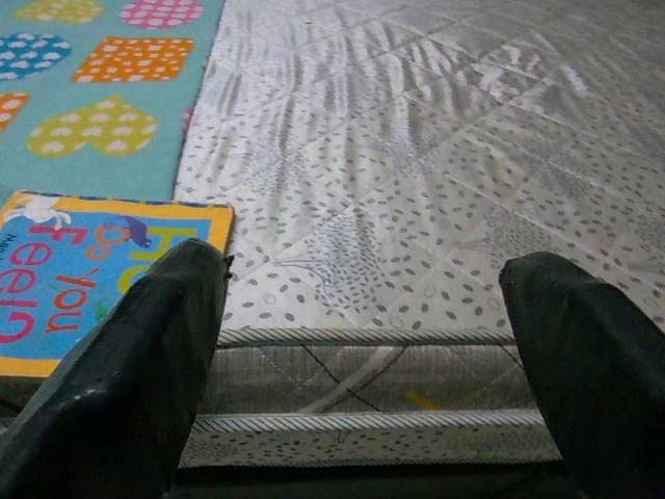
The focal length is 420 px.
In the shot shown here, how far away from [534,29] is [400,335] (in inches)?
26.43

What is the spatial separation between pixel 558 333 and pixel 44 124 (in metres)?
0.54

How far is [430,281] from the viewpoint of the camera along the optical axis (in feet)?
1.11

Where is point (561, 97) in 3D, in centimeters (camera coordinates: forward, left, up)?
(55.9, -30.3, 19.7)

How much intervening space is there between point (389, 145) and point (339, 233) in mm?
147

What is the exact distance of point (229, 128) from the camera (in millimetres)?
469

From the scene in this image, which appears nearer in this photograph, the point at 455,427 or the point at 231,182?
the point at 455,427

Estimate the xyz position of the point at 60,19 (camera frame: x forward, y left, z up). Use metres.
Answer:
(0.643, 0.417, 0.345)

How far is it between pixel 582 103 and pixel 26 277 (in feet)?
2.09

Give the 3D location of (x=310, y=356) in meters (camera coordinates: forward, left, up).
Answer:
(0.298, 0.017, -0.078)

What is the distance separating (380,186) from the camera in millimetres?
413

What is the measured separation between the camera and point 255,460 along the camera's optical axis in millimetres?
399

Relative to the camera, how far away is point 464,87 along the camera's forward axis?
562mm

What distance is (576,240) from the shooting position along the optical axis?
377 mm

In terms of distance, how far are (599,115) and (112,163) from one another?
57.0 centimetres

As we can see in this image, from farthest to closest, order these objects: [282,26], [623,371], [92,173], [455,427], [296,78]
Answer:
[282,26] > [296,78] > [92,173] > [455,427] > [623,371]

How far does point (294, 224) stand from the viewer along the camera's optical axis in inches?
14.72

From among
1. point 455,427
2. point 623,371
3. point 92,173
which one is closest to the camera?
point 623,371

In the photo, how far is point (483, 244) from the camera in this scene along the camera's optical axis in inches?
14.48

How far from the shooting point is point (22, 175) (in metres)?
0.39

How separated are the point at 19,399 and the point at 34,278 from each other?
83 millimetres

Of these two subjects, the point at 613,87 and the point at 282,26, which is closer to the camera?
the point at 613,87

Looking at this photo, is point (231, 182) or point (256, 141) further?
point (256, 141)
